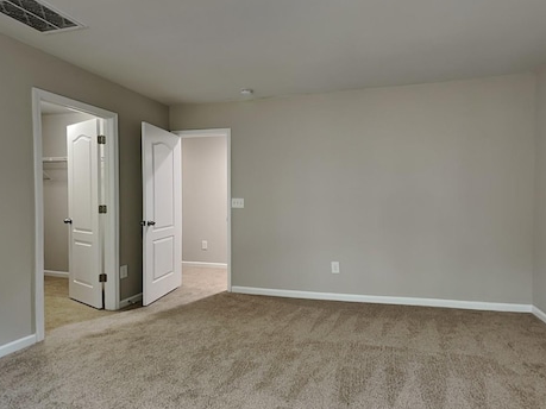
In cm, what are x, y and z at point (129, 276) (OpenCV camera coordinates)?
(-159, 80, 399)

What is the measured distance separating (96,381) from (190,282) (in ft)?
8.47

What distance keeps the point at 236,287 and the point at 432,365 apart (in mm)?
2570

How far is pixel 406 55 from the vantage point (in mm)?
2798

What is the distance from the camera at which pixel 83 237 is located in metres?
3.97

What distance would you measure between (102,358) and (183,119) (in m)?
2.96

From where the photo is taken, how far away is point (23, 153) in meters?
2.79

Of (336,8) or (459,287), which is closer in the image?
(336,8)

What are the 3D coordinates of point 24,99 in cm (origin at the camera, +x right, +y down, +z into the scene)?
(-191, -82, 280)

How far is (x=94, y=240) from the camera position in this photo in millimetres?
3822

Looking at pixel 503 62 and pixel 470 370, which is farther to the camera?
pixel 503 62

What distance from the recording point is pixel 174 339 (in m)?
2.91

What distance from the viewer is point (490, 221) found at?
3343mm

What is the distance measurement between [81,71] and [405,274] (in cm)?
380

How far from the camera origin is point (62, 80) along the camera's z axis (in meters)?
3.11

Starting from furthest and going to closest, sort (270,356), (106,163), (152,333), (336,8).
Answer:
(106,163)
(152,333)
(270,356)
(336,8)

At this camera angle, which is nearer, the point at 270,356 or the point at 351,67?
the point at 270,356

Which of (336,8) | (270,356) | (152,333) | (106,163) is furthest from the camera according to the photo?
(106,163)

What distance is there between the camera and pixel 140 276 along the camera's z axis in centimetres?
419

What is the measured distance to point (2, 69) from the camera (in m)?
2.66

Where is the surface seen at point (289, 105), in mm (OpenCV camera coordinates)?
(213, -1190, 4062)

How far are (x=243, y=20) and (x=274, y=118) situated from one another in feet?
6.06

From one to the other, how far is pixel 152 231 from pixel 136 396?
6.99 ft
